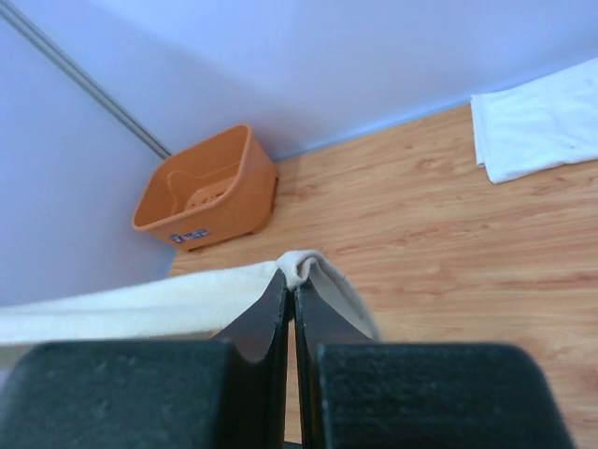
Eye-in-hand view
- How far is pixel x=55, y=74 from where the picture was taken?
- 93.3 centimeters
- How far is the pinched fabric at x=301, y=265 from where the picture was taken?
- 13.8 centimeters
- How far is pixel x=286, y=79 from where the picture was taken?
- 88.2 centimeters
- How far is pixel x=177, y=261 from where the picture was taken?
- 107.0 centimeters
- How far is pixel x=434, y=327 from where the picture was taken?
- 57.9 centimeters
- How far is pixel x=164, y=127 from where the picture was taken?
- 109.6 centimeters
